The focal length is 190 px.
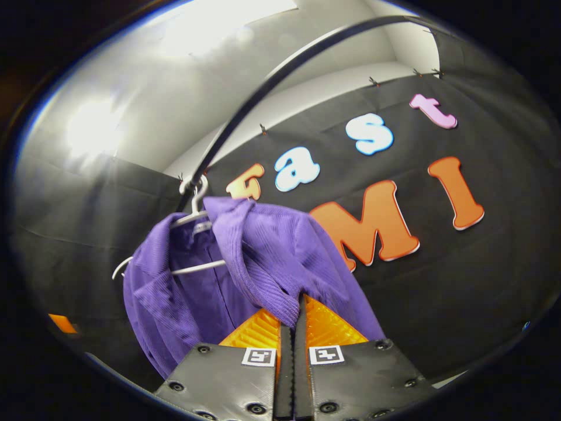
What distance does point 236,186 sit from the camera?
111.8cm

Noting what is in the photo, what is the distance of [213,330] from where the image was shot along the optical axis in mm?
251

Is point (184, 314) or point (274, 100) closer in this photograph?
point (184, 314)

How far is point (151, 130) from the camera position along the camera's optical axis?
5.935 feet

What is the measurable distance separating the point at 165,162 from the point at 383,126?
3075mm

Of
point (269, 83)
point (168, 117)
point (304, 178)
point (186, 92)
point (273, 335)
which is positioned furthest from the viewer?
point (168, 117)

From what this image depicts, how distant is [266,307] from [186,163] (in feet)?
9.04

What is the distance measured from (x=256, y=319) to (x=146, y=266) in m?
0.23

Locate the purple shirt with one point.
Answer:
(276, 252)

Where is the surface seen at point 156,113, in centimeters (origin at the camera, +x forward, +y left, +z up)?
(158.0, 149.6, 132.0)

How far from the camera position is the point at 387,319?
529mm

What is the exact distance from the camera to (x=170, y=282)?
241mm

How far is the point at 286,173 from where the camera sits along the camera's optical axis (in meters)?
0.93

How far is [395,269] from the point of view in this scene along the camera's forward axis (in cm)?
57.6

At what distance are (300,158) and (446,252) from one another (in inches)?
32.19

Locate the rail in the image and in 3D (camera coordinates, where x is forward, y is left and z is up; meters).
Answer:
(263, 88), at (0.180, 0.022, 0.167)

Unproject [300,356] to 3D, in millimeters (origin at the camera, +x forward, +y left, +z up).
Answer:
(63, -8, -79)

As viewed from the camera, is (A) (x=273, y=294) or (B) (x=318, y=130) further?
(B) (x=318, y=130)

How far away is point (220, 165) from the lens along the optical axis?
1.29m

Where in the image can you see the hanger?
[198,268]
